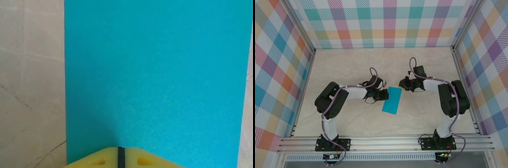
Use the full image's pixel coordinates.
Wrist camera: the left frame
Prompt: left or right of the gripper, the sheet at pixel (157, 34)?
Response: right

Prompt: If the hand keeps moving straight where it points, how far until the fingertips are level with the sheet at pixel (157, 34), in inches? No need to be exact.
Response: 1 inch

